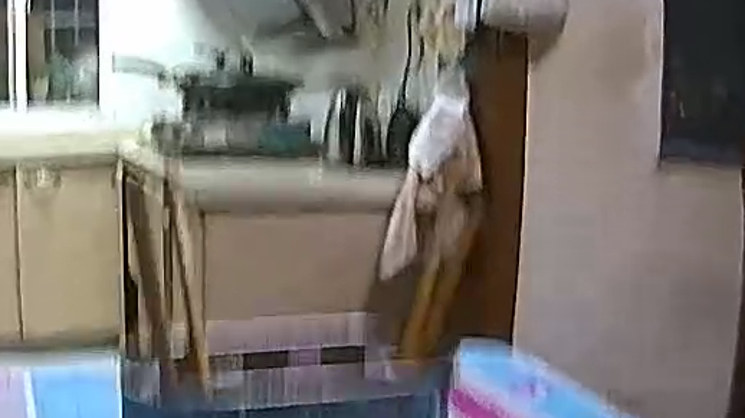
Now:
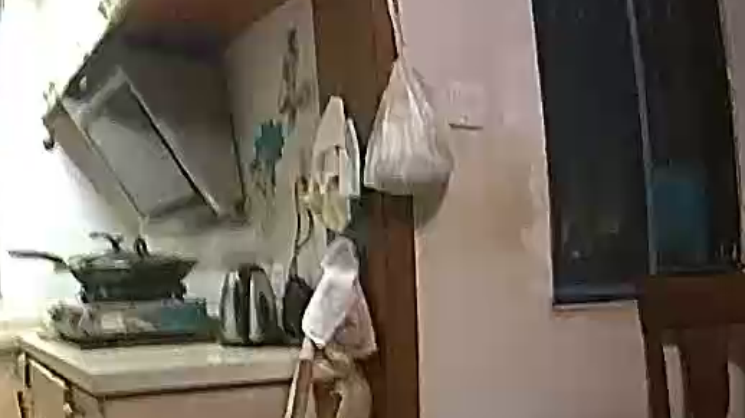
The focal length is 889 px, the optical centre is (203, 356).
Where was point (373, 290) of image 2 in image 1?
[482, 123]
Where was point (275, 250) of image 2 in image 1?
[384, 75]
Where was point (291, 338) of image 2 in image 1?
[395, 164]
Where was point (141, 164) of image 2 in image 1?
out of view
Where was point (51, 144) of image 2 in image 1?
out of view
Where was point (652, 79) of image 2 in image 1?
out of view
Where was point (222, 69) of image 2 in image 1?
out of view
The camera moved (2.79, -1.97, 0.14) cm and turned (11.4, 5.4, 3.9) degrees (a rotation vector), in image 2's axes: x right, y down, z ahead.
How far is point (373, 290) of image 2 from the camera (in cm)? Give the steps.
Match in image 1: (482, 123)
Lens distortion: too large to triangulate
Depth ≈ 174.8 cm
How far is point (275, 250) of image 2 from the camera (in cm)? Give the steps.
Match in image 1: (384, 75)
Lens distortion: too large to triangulate
Depth ≈ 227.7 cm
